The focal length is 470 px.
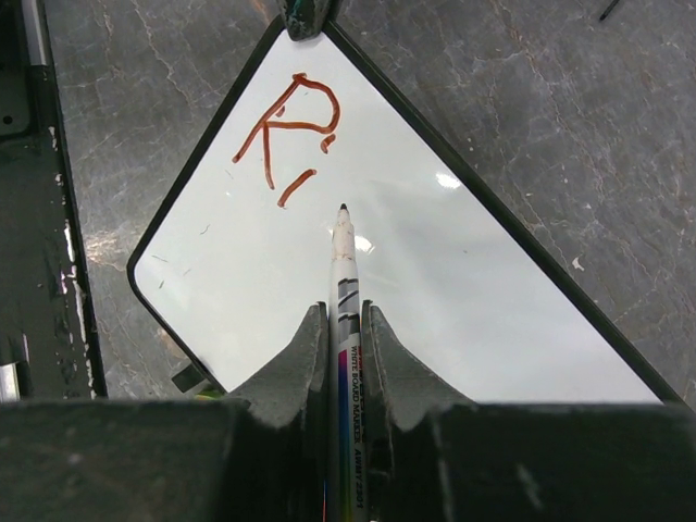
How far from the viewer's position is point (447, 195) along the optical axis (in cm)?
18.8

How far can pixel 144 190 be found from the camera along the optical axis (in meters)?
0.34

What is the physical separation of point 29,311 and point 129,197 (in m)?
0.10

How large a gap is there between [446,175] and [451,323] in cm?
6.6

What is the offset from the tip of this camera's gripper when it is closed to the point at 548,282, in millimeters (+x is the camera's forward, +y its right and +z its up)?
(31, 77, 9)

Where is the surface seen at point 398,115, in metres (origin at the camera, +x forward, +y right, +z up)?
(0.186, 0.020, 0.058)

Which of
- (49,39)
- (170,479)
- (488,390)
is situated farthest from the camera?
(49,39)

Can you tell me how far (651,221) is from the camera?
1.180 feet

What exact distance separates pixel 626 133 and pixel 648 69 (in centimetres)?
5.9

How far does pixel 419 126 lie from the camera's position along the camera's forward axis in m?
0.18

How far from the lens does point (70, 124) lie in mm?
339

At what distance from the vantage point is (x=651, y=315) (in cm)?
35.1

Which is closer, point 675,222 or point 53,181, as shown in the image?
point 53,181

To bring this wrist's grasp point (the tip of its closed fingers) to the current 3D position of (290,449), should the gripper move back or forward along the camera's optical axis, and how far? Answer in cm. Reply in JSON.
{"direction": "back", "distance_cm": 10.4}

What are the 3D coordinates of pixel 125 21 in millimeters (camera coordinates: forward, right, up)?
(350, -166, 179)

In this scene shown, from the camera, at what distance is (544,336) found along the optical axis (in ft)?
0.62

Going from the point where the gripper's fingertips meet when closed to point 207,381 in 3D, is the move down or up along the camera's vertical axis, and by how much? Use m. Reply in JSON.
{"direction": "down", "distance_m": 0.063}

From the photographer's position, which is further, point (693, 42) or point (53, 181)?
point (693, 42)

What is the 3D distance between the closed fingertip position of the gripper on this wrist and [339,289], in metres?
0.009

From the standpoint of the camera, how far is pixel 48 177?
1.091 ft

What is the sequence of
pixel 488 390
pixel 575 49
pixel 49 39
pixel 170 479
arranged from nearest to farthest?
pixel 170 479, pixel 488 390, pixel 49 39, pixel 575 49

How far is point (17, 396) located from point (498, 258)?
0.32 meters

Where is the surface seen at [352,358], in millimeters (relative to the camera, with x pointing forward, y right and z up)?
(100, 1, -21)

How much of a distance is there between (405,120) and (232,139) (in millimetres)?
91

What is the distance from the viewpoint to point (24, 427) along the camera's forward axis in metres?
0.03

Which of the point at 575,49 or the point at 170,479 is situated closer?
the point at 170,479

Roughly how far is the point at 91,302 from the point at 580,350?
12.01 inches
